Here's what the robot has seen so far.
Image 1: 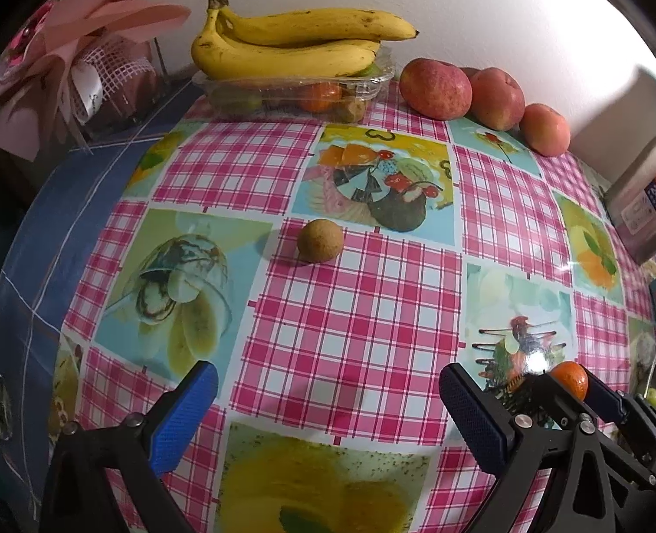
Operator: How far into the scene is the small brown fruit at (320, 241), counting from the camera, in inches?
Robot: 5.7 in.
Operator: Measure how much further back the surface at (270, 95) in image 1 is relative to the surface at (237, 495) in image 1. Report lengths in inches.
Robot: 4.0 in.
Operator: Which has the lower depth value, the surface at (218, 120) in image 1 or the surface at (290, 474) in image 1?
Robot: The surface at (290, 474) in image 1.
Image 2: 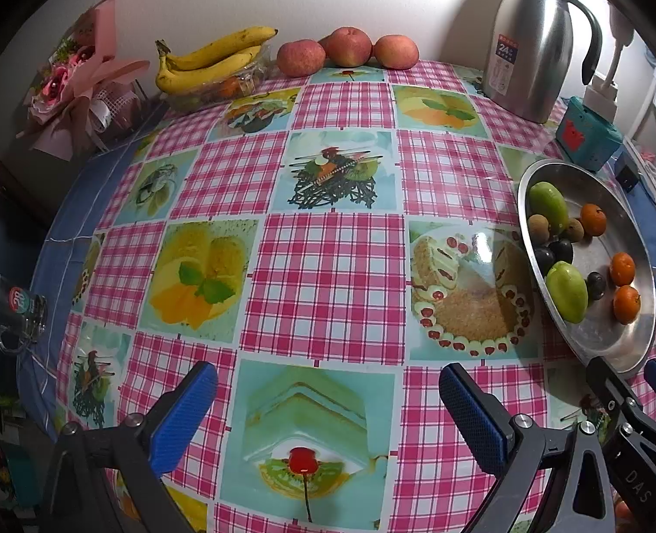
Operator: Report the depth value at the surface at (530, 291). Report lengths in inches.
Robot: 7.0 in.
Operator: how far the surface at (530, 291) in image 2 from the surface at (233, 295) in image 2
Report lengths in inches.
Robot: 10.0 in.
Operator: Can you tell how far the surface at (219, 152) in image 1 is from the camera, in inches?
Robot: 8.0 in.
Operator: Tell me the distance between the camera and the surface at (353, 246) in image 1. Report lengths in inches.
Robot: 6.6 in.
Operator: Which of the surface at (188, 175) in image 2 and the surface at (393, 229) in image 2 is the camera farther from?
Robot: The surface at (188, 175) in image 2.
